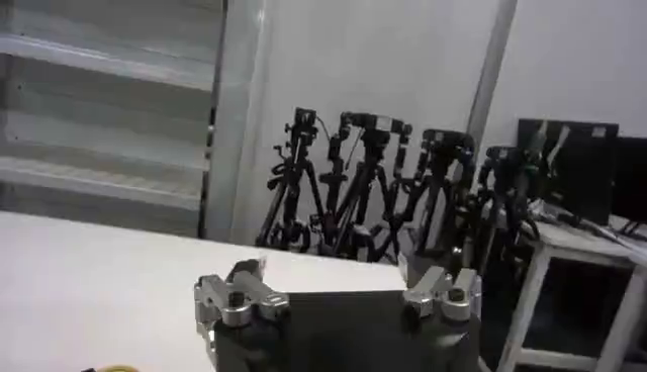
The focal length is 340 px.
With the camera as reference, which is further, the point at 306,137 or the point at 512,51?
the point at 512,51

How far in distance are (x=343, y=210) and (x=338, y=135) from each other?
0.275m

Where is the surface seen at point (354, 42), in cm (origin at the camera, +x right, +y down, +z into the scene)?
(12.3, -68.6, 153.4)

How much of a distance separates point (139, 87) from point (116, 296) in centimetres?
116.8

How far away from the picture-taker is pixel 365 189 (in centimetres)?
126.1

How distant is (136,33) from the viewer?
4.299 ft

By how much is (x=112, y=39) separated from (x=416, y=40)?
1.290 metres

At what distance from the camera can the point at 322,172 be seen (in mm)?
1610

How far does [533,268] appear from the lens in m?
1.238

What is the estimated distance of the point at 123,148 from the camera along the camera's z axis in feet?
4.511

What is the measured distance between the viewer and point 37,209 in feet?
4.486

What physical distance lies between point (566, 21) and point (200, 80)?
1.711 metres

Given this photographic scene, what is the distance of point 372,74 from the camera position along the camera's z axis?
1576 millimetres

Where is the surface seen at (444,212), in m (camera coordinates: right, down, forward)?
(0.440, 0.076, 1.262)

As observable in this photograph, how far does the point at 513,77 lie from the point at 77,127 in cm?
197.0

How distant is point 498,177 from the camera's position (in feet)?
4.247

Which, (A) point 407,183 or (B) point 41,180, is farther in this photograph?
(A) point 407,183

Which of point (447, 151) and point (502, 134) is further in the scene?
point (502, 134)

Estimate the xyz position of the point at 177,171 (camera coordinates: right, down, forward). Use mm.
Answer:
(-593, -84, 1318)

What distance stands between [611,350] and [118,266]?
1621 mm

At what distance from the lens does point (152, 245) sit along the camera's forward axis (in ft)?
1.845
